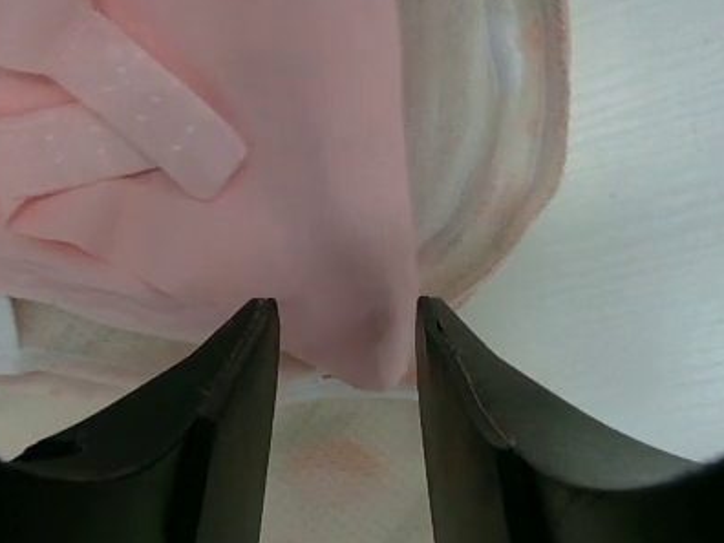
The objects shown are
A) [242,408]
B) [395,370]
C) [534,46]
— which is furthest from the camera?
[395,370]

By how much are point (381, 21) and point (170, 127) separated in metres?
0.05

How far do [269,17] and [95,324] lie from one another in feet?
0.33

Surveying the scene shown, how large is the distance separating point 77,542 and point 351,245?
0.367ft

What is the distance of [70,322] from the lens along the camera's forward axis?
198mm

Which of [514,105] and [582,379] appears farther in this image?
[582,379]

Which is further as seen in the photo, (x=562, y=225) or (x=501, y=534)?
(x=562, y=225)

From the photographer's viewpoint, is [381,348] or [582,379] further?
[582,379]

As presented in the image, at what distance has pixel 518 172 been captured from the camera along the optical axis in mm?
164

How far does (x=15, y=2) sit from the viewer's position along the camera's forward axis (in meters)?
0.15

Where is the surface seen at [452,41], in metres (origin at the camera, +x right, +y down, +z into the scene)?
(0.020, -0.051, 0.154)

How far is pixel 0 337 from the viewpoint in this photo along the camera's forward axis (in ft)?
0.66

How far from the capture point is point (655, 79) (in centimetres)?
17.7

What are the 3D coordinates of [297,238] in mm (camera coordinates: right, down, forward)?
(-15, -8, 161)

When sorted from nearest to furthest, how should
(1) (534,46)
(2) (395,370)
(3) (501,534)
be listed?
(3) (501,534)
(1) (534,46)
(2) (395,370)

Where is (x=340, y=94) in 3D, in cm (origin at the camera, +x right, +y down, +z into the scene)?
(-0.4, -3.7, 14.5)

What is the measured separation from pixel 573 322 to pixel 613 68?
68 mm

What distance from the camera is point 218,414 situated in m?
0.09

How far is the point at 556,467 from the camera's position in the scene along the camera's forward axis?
68 mm

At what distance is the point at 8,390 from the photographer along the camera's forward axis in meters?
0.21

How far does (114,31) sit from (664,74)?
132 mm

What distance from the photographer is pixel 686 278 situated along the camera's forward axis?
191 millimetres

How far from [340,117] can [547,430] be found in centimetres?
8.6
